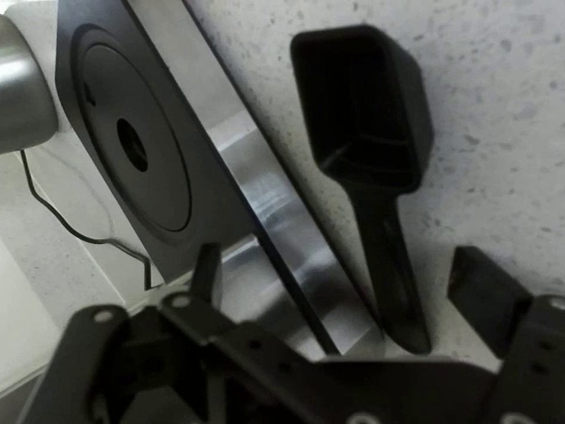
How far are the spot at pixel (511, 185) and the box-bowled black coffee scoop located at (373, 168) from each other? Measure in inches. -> 1.7 in.
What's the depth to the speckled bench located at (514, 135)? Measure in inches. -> 5.3 in.
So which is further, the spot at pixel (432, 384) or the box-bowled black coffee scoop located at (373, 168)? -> The box-bowled black coffee scoop located at (373, 168).
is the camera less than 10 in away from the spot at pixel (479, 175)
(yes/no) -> Yes.
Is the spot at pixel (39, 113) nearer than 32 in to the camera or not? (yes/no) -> Yes.
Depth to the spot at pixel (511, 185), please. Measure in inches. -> 5.6 in.
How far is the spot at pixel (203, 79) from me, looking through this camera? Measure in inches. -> 7.9 in.
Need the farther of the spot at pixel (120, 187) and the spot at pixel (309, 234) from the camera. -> The spot at pixel (120, 187).
